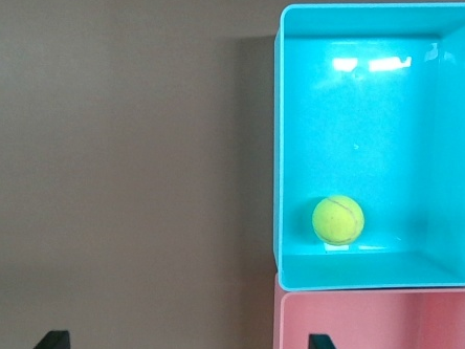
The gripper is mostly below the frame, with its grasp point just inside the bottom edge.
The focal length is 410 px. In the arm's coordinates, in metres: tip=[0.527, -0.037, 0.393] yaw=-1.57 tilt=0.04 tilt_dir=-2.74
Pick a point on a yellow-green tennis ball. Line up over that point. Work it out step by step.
Yellow-green tennis ball: pixel (338, 220)
Going straight down, the gripper lands at: (203, 194)
Gap right in the picture ≈ 0.169 m
Gap up in the picture ≈ -0.027 m
Picture right, in the arm's axes = (cos(yaw), sin(yaw)) = (cos(-1.57), sin(-1.57)) = (0.001, -1.000)
Picture up, in the arm's axes = (-sin(yaw), cos(yaw)) = (1.000, 0.001)
Move = gap right × picture right + gap up × picture up = 0.169 × (0.001, -1.000) + (-0.027) × (1.000, 0.001) = (-0.027, -0.169) m
Target = tip + move = (0.527, -0.037) + (-0.027, -0.169) = (0.500, -0.206) m
Length of the move = √((-0.027)² + (-0.169)²) = 0.171 m
Lined up before the move (within 0.02 m)? 0.171 ≥ 0.02, so no
